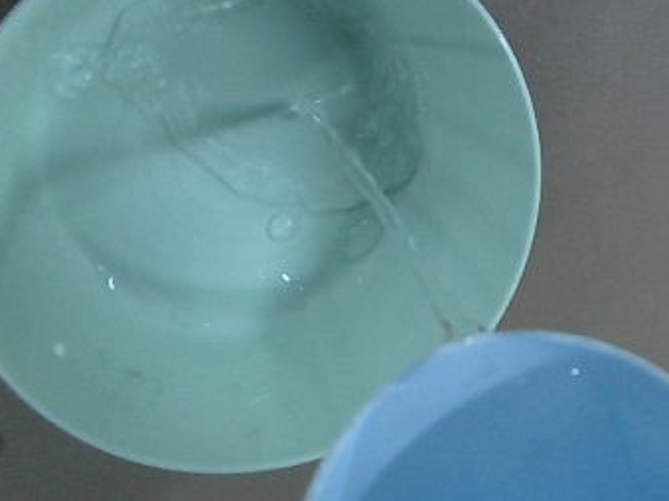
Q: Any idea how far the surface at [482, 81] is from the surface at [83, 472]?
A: 14.1 cm
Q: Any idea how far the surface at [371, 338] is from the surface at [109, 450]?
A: 6.4 cm
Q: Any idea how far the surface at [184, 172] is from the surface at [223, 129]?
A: 1.4 cm
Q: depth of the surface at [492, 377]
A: Around 17.4 cm.
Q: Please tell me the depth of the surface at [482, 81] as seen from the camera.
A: Approximately 19.5 cm.
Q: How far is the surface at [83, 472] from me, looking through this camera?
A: It's roughly 24.3 cm from the lens.
